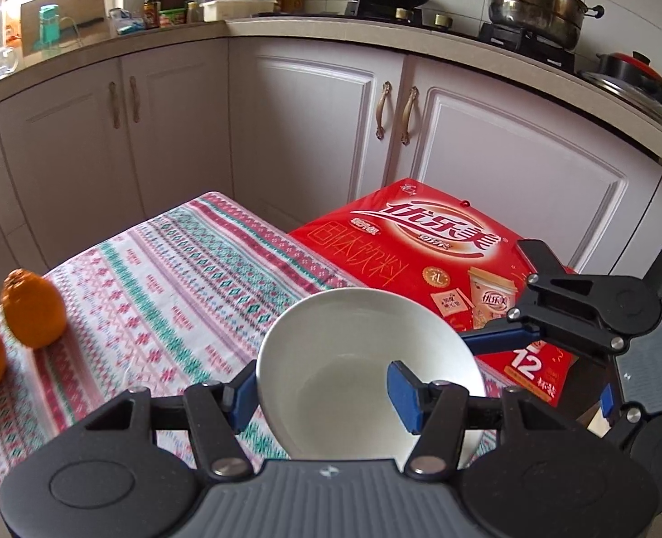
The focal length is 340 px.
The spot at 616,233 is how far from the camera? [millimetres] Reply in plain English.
The camera depth at the spot at 616,233 is 500 mm.
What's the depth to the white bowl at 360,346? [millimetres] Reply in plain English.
The estimated depth of the white bowl at 360,346 from the camera is 180 mm.
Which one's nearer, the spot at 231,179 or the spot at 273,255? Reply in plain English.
Depth-wise, of the spot at 231,179 and the spot at 273,255, the nearer is the spot at 273,255.
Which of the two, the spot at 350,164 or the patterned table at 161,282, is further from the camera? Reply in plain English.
Looking at the spot at 350,164 and the patterned table at 161,282, the one further back is the spot at 350,164.
